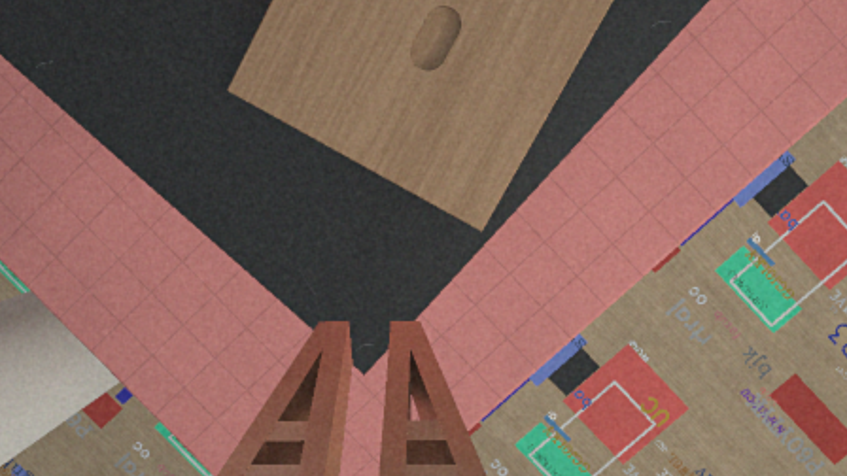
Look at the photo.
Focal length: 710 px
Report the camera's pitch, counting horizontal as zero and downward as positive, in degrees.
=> 81
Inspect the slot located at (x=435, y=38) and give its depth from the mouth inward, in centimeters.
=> 0.5
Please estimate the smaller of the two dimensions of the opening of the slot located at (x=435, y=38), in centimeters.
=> 1.5
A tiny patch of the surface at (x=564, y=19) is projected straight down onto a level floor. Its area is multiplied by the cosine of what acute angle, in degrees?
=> 0
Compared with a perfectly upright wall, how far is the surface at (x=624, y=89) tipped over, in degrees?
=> 88
